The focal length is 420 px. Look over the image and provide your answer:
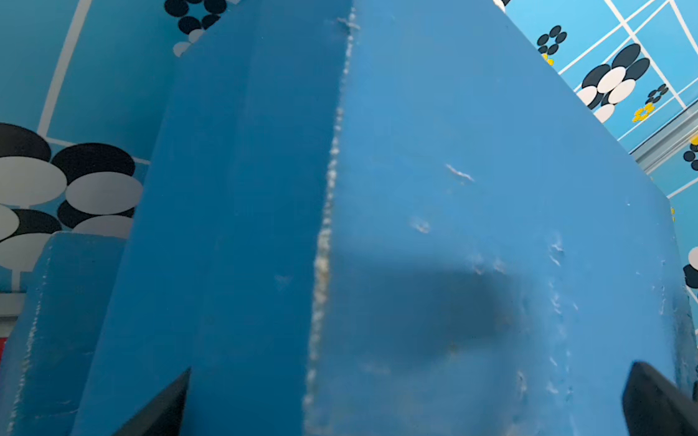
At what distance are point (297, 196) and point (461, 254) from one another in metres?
0.049

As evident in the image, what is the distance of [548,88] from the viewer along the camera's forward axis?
0.569 ft

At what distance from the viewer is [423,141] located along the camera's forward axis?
4.29 inches

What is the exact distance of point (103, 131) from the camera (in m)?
0.347

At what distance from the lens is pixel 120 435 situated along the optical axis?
8.9 cm

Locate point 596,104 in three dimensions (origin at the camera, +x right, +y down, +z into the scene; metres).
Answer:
(0.326, -0.138, 0.494)

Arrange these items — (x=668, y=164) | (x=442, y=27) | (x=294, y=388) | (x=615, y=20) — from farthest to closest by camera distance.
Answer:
(x=668, y=164) → (x=615, y=20) → (x=442, y=27) → (x=294, y=388)

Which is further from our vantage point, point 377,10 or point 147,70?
point 147,70

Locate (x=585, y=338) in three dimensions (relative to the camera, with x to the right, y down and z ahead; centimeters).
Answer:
(9.5, 4.4, 16.2)

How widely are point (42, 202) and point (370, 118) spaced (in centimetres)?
38.4

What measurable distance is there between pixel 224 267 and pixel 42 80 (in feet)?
0.906

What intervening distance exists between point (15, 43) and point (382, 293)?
30.3 cm

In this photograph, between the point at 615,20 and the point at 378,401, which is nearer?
the point at 378,401

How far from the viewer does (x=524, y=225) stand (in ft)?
0.461

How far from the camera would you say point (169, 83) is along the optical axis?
326 mm

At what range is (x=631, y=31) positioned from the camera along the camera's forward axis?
40.4 centimetres

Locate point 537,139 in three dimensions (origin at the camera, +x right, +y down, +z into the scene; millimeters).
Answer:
(76, -29, 157)

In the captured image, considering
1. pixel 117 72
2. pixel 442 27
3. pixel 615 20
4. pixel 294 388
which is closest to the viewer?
pixel 294 388

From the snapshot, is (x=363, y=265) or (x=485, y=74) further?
(x=485, y=74)

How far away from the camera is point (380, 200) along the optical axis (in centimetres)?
9.9

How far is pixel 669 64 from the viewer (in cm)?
46.3

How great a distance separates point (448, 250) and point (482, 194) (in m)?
0.024
